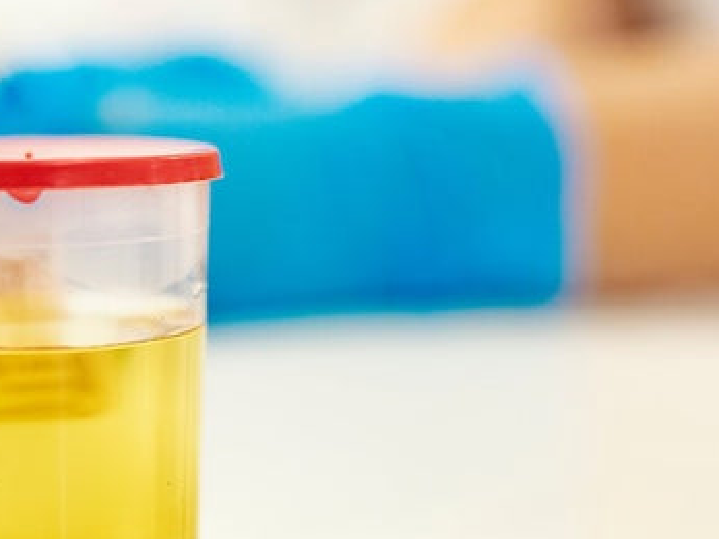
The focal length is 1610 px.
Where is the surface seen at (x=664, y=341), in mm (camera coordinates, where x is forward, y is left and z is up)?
(627, -114, -27)

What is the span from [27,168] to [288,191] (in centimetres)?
35

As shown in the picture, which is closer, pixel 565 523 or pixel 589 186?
pixel 565 523

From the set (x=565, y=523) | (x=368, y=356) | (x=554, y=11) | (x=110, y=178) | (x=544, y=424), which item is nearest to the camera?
(x=110, y=178)

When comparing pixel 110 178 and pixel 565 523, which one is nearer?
pixel 110 178

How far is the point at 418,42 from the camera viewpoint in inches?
47.8

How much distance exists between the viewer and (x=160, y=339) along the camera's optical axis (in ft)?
1.02

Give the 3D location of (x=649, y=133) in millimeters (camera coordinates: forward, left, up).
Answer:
(691, -121, 58)

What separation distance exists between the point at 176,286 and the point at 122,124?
256 mm

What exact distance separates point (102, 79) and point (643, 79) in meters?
0.25

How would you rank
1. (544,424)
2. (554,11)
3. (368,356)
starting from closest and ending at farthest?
1. (544,424)
2. (368,356)
3. (554,11)

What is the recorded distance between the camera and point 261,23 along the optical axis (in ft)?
4.01

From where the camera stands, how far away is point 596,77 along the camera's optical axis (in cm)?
74

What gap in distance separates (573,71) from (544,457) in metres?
0.35

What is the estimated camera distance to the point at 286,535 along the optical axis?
37cm

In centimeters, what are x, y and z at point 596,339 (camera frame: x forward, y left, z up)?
(63, -9, -3)

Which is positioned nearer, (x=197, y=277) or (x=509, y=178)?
(x=197, y=277)

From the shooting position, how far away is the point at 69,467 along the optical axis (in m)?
0.30

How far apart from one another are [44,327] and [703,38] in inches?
26.4

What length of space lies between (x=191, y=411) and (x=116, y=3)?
0.77 meters

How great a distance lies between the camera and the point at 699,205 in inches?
27.8

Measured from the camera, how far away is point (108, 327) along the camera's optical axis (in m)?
0.31

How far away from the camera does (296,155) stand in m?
0.62
